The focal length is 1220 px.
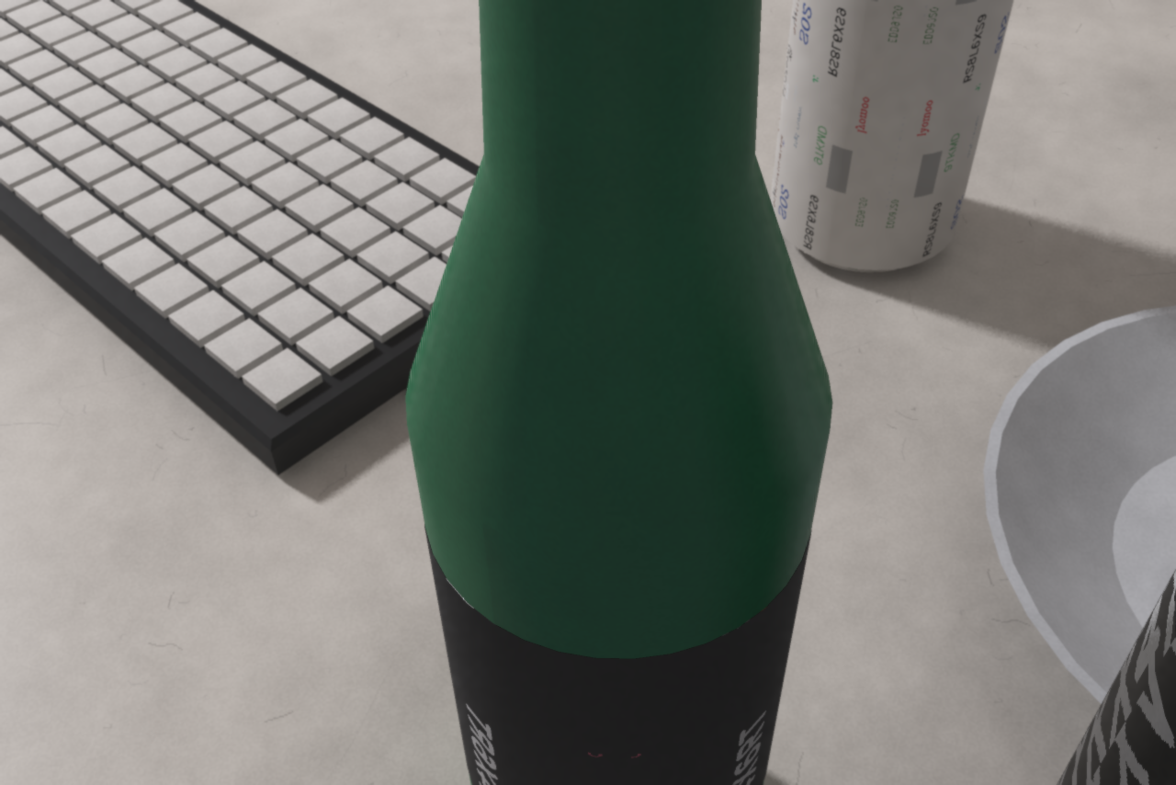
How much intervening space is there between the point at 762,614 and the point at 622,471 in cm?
4.1

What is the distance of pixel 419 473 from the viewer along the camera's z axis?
16.8 cm

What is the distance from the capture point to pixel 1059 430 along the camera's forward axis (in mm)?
329

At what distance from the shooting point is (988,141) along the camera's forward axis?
454 mm

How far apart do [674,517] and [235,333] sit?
24.3 cm

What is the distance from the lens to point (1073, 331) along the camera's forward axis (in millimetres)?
380

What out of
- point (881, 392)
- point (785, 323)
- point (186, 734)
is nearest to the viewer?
point (785, 323)

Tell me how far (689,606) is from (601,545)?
1.8cm

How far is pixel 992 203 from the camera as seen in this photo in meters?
0.427

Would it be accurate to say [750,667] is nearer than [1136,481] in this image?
Yes

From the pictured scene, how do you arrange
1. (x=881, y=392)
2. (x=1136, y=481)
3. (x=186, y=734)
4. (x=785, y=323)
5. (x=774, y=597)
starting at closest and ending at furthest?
(x=785, y=323) → (x=774, y=597) → (x=186, y=734) → (x=1136, y=481) → (x=881, y=392)

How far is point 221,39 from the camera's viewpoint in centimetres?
48.1

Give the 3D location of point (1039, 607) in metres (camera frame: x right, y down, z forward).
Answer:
(0.104, 0.050, 0.281)

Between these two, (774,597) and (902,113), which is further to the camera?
(902,113)

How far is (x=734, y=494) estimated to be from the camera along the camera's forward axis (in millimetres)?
151

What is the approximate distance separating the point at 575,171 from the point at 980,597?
223 millimetres

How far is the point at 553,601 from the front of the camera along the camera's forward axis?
0.160 m

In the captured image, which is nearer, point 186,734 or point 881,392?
point 186,734

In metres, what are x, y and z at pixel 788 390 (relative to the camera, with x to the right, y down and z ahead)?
(0.025, 0.000, 0.153)

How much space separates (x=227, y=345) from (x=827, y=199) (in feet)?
0.617

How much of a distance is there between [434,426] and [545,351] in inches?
0.98

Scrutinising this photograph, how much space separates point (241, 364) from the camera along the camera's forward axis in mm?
351

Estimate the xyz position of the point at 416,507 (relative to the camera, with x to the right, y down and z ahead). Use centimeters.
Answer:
(-4.7, 3.2, 33.5)
